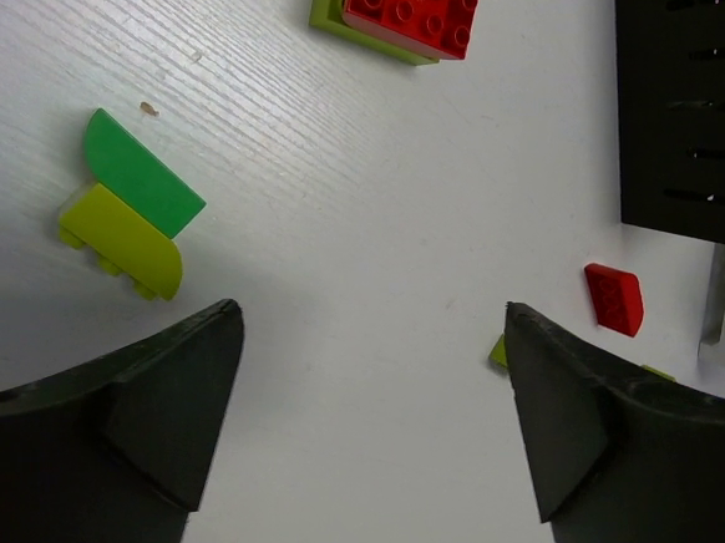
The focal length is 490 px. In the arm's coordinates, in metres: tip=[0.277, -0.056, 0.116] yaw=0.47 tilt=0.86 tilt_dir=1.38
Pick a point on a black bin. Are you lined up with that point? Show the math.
Black bin: at (710, 91)
Spot straight below the gripper: (251, 248)
Gap right in the picture ≈ 0.269 m
Gap up in the picture ≈ 0.080 m
Picture right, in the arm's axes = (cos(yaw), sin(yaw)) = (cos(0.47), sin(0.47)) = (0.892, 0.453)
Picture up, in the arm's axes = (-sin(yaw), cos(yaw)) = (-0.453, 0.892)
Move = gap right × picture right + gap up × picture up = 0.269 × (0.892, 0.453) + 0.080 × (-0.453, 0.892) = (0.204, 0.193) m
New position = tip + move = (0.277, -0.056) + (0.204, 0.193) = (0.481, 0.137) m
Distance to move = √(0.204² + 0.193²) = 0.281 m
Lined up (within 0.02 m)? 0.281 ≥ 0.02, so no
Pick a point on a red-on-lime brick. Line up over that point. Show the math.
Red-on-lime brick: at (405, 4)
Spot straight below the gripper: (251, 248)
Gap right in the picture ≈ 0.056 m
Gap up in the picture ≈ 0.105 m
Picture right, in the arm's axes = (cos(yaw), sin(yaw)) = (cos(0.47), sin(0.47)) = (0.892, 0.453)
Picture up, in the arm's axes = (-sin(yaw), cos(yaw)) = (-0.453, 0.892)
Move = gap right × picture right + gap up × picture up = 0.056 × (0.892, 0.453) + 0.105 × (-0.453, 0.892) = (0.002, 0.119) m
New position = tip + move = (0.277, -0.056) + (0.002, 0.119) = (0.279, 0.063) m
Distance to move = √(0.002² + 0.119²) = 0.119 m
Lined up before moving (within 0.02 m)? 0.119 ≥ 0.02, so no
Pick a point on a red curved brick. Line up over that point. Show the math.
Red curved brick: at (616, 298)
Spot straight below the gripper: (251, 248)
Gap right in the picture ≈ 0.273 m
Gap up in the picture ≈ -0.069 m
Picture right, in the arm's axes = (cos(yaw), sin(yaw)) = (cos(0.47), sin(0.47)) = (0.892, 0.453)
Picture up, in the arm's axes = (-sin(yaw), cos(yaw)) = (-0.453, 0.892)
Move = gap right × picture right + gap up × picture up = 0.273 × (0.892, 0.453) + (-0.069) × (-0.453, 0.892) = (0.275, 0.062) m
New position = tip + move = (0.277, -0.056) + (0.275, 0.062) = (0.552, 0.006) m
Distance to move = √(0.275² + 0.062²) = 0.282 m
Lined up before moving (within 0.02 m)? 0.282 ≥ 0.02, so no
